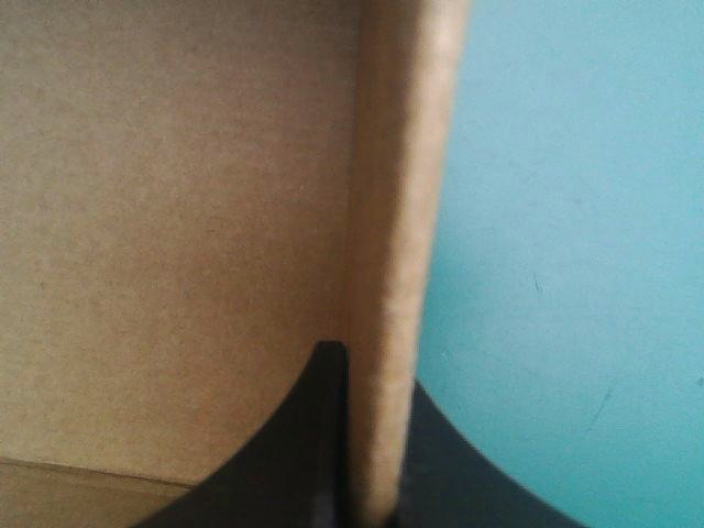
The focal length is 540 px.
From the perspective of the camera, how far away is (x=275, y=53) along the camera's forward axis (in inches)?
5.78

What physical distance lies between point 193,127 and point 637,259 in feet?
0.586

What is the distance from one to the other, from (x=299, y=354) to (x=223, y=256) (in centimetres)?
3.8

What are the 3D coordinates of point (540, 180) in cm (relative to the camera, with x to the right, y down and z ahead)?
(7.7, -2.3, 22.2)

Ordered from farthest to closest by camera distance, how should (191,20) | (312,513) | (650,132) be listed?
(650,132)
(191,20)
(312,513)

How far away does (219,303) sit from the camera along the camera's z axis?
16.2 cm

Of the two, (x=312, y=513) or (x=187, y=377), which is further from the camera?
(x=187, y=377)

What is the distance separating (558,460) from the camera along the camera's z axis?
229 millimetres

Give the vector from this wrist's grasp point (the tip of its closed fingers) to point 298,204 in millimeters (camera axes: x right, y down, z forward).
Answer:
(-16, -42, 33)

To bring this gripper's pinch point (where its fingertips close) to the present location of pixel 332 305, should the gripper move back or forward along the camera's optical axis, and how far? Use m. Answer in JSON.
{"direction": "forward", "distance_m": 0.038}

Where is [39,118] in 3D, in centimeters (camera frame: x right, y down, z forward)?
(-8.8, -3.4, 15.5)

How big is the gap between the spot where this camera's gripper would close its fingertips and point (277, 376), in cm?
5.2

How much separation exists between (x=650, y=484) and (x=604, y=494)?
1.9 centimetres

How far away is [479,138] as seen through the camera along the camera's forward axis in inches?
8.76

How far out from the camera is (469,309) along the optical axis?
228 millimetres

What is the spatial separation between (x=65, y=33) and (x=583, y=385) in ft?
0.733

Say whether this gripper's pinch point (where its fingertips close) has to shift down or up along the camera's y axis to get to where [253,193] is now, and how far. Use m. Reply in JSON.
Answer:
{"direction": "up", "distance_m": 0.045}

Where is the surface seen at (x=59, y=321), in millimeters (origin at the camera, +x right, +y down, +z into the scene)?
(-89, 26, 168)

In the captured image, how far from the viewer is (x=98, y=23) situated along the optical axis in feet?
0.489

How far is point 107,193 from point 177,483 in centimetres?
9.5

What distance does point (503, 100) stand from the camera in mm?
221

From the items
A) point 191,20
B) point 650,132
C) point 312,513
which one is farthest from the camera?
point 650,132

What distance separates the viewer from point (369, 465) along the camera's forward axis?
78mm

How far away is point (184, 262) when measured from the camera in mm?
161

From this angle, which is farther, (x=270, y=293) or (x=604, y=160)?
(x=604, y=160)

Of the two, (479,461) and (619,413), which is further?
(619,413)

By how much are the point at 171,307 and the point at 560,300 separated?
0.153 meters
